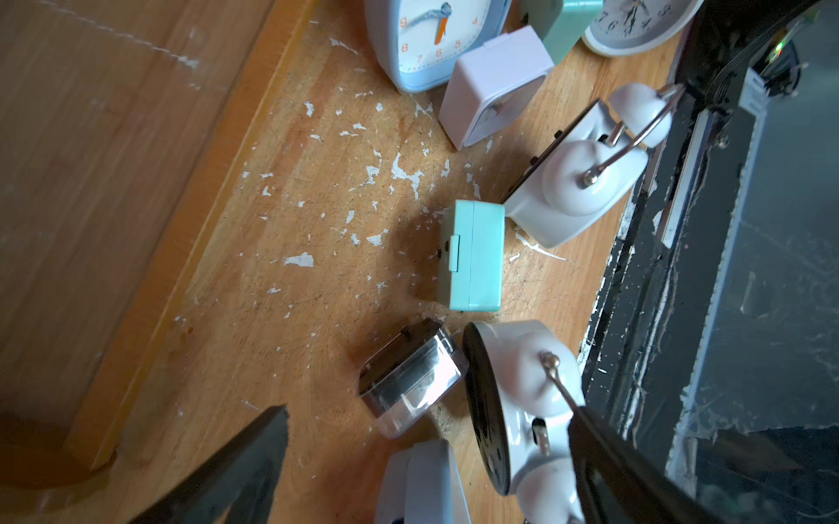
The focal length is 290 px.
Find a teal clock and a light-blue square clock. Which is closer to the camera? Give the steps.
Teal clock: pixel (560, 20), depth ≈ 20.3 cm
Light-blue square clock: pixel (473, 222), depth ≈ 16.8 cm
Compare the depths: 16.8 < 20.3
Closer to the camera: light-blue square clock
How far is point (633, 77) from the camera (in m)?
0.275
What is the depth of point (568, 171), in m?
0.143
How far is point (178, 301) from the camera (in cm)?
16.7
